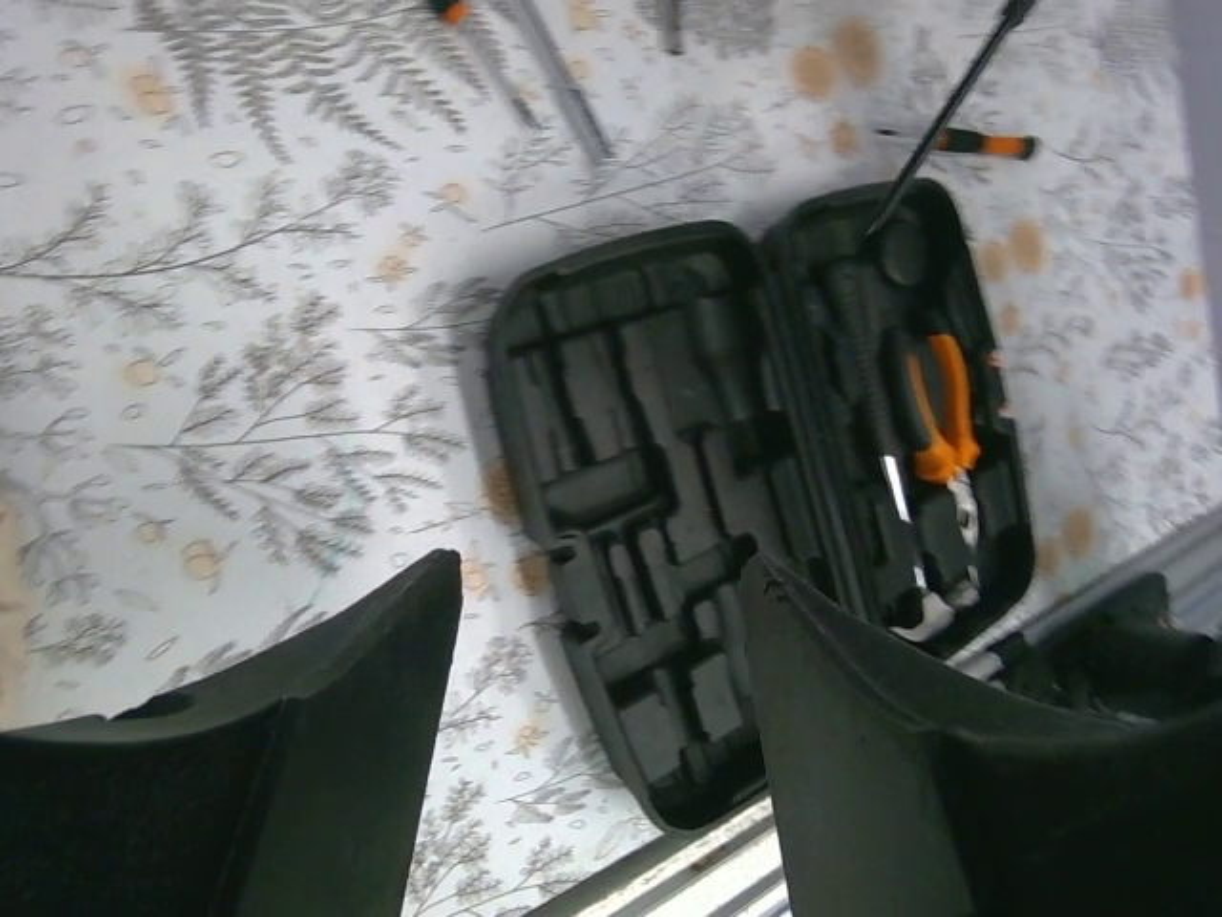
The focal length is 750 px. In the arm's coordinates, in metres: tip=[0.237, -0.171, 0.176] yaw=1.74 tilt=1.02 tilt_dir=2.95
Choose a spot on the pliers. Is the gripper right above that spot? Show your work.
Pliers: pixel (930, 386)
Spot straight below the gripper: (393, 531)
Error right in the picture ≈ 0.284 m
Error up in the picture ≈ 0.075 m
Picture right, in the arm's axes = (cos(yaw), sin(yaw)) = (cos(1.74), sin(1.74)) = (-0.168, 0.986)
Picture up, in the arm's axes = (-sin(yaw), cos(yaw)) = (-0.986, -0.168)
Move = error right · picture right + error up · picture up = 0.284 · (-0.168, 0.986) + 0.075 · (-0.986, -0.168) = (-0.122, 0.267) m
New position = tip + move = (0.237, -0.171) + (-0.122, 0.267) = (0.115, 0.096) m
Length of the move = √((-0.122)² + 0.267²) = 0.294 m
Lined up (within 0.02 m)? 0.294 ≥ 0.02, so no
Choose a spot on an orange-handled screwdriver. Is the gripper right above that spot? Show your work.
Orange-handled screwdriver: pixel (503, 85)
Spot straight below the gripper: (393, 531)
Error right in the picture ≈ 0.041 m
Error up in the picture ≈ 0.189 m
Picture right, in the arm's axes = (cos(yaw), sin(yaw)) = (cos(1.74), sin(1.74)) = (-0.168, 0.986)
Picture up, in the arm's axes = (-sin(yaw), cos(yaw)) = (-0.986, -0.168)
Move = error right · picture right + error up · picture up = 0.041 · (-0.168, 0.986) + 0.189 · (-0.986, -0.168) = (-0.193, 0.009) m
New position = tip + move = (0.237, -0.171) + (-0.193, 0.009) = (0.044, -0.162) m
Length of the move = √((-0.193)² + 0.009²) = 0.193 m
Lined up (within 0.02 m)? 0.193 ≥ 0.02, so no
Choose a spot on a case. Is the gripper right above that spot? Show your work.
Case: pixel (676, 383)
Spot straight below the gripper: (393, 531)
Error right in the picture ≈ 0.120 m
Error up in the picture ≈ 0.065 m
Picture right, in the arm's axes = (cos(yaw), sin(yaw)) = (cos(1.74), sin(1.74)) = (-0.168, 0.986)
Picture up, in the arm's axes = (-sin(yaw), cos(yaw)) = (-0.986, -0.168)
Move = error right · picture right + error up · picture up = 0.120 · (-0.168, 0.986) + 0.065 · (-0.986, -0.168) = (-0.084, 0.107) m
New position = tip + move = (0.237, -0.171) + (-0.084, 0.107) = (0.153, -0.064) m
Length of the move = √((-0.084)² + 0.107²) = 0.136 m
Lined up (within 0.02 m)? 0.136 ≥ 0.02, so no
